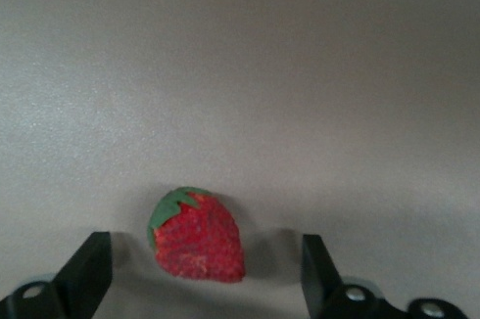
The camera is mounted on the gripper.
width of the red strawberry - 0.034m.
